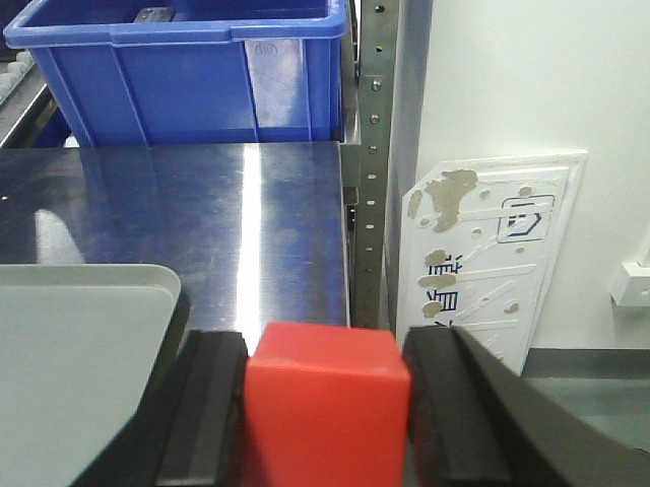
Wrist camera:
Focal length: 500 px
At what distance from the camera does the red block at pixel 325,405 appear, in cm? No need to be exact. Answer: 10 centimeters
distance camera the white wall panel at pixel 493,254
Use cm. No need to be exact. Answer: 98 centimeters
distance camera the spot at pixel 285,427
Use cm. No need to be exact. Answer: 10 centimeters
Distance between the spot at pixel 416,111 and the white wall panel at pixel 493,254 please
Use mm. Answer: 324 millimeters
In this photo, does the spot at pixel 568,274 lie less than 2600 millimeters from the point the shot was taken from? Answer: Yes
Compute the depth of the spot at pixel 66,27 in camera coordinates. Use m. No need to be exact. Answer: 0.52 meters
